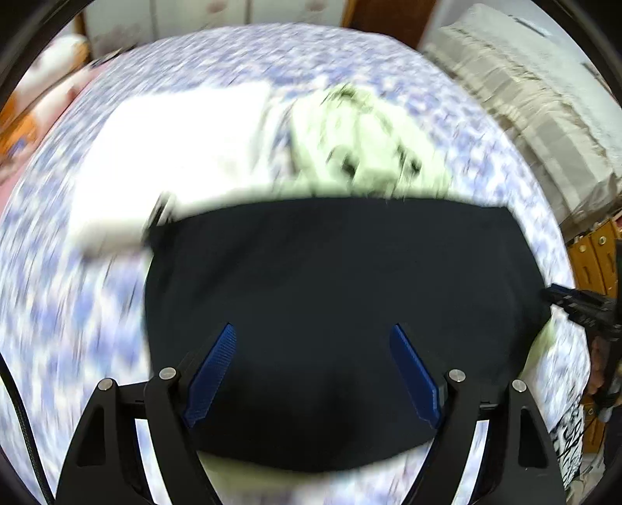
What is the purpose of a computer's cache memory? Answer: Cache memory stores frequently used data close to the processor so that it can be accessed more quickly.
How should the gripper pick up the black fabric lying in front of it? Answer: It should pinch an edge of the fabric gently and lift it slowly to avoid dragging the items beneath it.
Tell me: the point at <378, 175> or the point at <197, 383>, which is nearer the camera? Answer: The point at <197, 383>
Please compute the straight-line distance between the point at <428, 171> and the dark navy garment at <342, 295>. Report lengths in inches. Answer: 9.2 inches
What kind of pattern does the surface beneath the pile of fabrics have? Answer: A mottled blue, purple and white print
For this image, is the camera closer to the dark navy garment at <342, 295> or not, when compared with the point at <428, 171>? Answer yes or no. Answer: Yes
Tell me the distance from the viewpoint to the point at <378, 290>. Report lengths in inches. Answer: 9.4 inches
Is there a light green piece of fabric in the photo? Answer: Yes, a light green piece of fabric is present.
